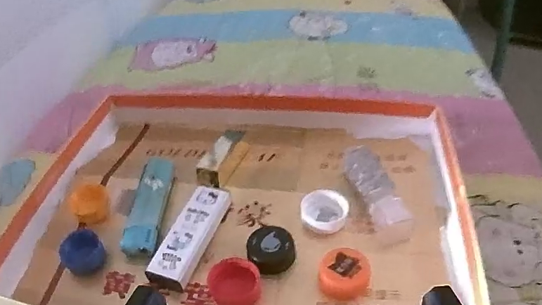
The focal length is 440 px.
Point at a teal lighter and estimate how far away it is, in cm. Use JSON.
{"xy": [143, 224], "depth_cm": 27.1}
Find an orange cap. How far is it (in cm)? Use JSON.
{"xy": [346, 272], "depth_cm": 24.0}
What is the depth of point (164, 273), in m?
0.242
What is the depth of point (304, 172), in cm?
32.7
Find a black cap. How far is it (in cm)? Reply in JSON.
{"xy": [271, 249], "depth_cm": 25.4}
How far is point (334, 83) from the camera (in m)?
0.441
